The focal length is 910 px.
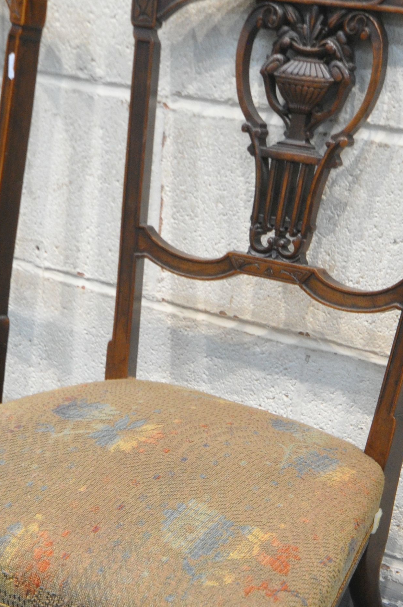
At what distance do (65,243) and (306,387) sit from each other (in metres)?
0.46

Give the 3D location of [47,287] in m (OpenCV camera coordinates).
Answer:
(-0.26, -0.02, 1.54)

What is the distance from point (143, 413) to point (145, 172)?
351 mm

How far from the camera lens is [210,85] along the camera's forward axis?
1.35m

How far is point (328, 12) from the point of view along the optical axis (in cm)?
118

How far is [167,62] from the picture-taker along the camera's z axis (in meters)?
1.37

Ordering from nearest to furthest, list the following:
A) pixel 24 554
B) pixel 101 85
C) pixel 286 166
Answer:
pixel 24 554, pixel 286 166, pixel 101 85

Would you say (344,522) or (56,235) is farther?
(56,235)

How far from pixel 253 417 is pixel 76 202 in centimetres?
53

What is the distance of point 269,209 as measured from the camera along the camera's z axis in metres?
1.22

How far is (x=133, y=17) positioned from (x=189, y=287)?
1.26 ft

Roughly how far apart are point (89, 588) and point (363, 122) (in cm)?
70

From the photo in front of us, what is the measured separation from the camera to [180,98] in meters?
1.38

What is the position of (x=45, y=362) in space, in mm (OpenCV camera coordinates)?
(-268, 102, 1566)

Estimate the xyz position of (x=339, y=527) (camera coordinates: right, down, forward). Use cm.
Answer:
(14, 23, 92)

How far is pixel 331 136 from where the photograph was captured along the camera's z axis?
1.20 meters

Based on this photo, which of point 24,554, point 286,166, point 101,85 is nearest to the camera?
point 24,554

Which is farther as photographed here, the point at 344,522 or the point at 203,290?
the point at 203,290

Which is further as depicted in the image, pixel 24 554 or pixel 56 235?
pixel 56 235

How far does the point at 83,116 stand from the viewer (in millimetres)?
1448

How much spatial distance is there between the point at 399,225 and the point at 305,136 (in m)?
0.18

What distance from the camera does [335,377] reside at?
52.7 inches

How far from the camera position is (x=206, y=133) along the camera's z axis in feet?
4.47
